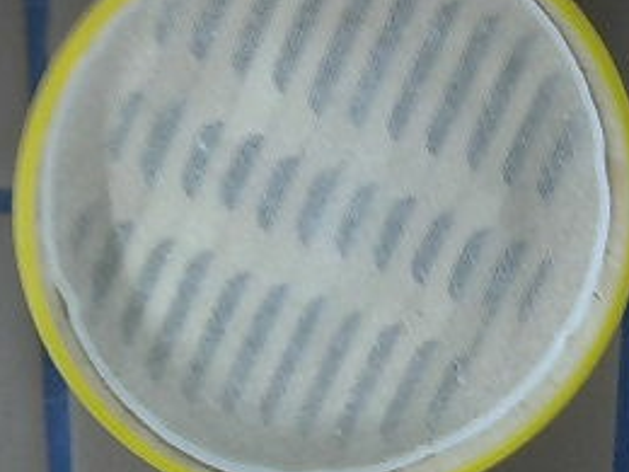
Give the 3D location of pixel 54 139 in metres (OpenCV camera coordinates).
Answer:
(-0.095, -0.035, 0.407)

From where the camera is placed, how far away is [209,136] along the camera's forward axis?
0.423m

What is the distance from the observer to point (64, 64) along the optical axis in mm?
397

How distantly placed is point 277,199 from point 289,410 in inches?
3.32

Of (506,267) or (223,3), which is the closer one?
(223,3)

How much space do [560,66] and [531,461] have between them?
171 mm

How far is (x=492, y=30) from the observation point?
415 mm

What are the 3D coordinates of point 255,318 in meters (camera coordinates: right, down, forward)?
(-0.023, 0.032, 0.439)

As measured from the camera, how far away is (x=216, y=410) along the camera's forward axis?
0.442 metres

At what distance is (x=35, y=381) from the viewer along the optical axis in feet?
1.523

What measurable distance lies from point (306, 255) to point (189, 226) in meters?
0.046

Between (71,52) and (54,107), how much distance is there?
21 mm

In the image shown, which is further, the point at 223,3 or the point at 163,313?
the point at 163,313

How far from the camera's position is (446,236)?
1.429ft

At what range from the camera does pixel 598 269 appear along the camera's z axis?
426 mm

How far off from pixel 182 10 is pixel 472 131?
4.62 inches

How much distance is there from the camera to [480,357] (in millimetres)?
444

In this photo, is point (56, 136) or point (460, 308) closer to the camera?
point (56, 136)

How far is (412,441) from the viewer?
1.468 feet

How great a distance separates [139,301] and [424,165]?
12.2 centimetres

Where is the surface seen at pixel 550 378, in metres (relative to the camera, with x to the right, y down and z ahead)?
(0.091, 0.055, 0.436)
